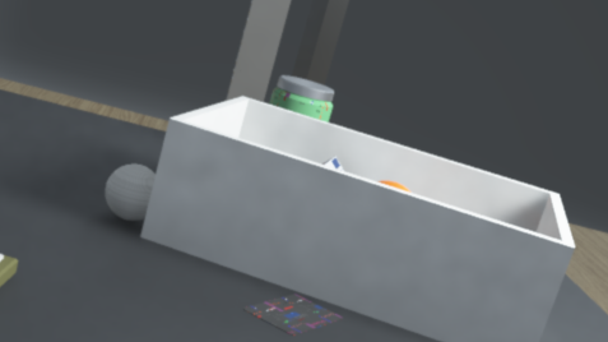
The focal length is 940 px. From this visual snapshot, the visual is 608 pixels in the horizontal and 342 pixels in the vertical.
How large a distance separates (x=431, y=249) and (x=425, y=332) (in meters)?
0.078

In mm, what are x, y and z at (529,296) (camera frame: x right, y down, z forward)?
(198, 110, 836)

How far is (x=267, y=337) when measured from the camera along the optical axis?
0.751 meters

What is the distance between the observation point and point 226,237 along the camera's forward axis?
2.904ft

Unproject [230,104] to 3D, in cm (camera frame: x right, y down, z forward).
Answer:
(-8.2, -7.4, 105.1)

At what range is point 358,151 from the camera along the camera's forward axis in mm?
1102

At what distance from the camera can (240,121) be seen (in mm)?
1114

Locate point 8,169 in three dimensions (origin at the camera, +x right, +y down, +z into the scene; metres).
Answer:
(-0.317, -0.002, 0.996)

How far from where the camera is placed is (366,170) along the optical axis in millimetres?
1103

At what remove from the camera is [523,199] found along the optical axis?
1.073 meters

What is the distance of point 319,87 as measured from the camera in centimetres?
127.5

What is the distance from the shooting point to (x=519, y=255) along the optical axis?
0.833 m

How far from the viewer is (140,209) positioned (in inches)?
36.22
